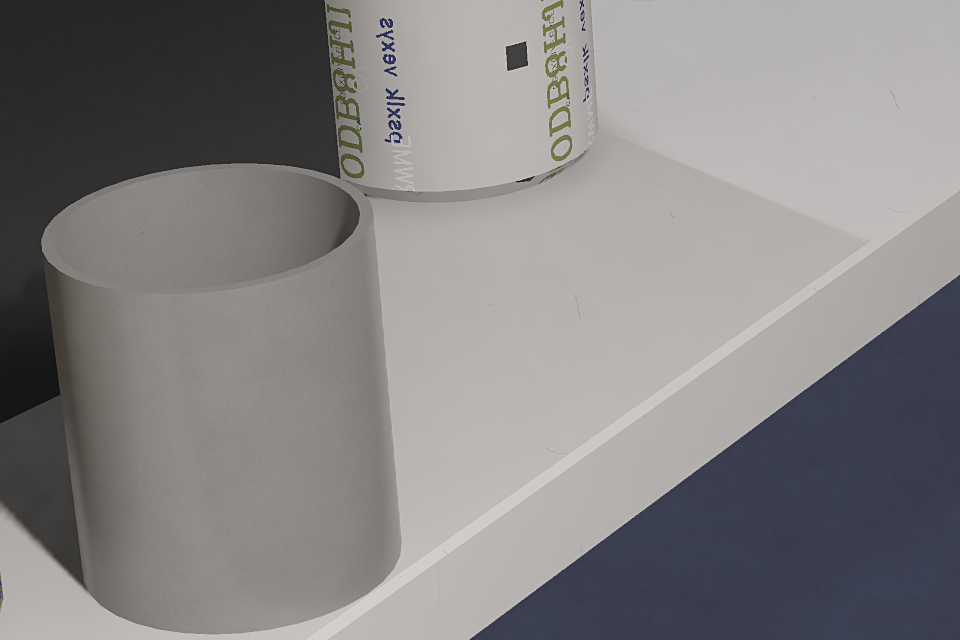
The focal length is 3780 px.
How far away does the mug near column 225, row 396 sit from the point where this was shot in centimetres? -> roughly 84.1 cm
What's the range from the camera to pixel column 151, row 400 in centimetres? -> roughly 84.4 cm
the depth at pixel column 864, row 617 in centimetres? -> roughly 228.9 cm
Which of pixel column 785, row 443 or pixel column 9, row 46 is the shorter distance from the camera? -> pixel column 9, row 46
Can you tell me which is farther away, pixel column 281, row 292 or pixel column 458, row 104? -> pixel column 458, row 104
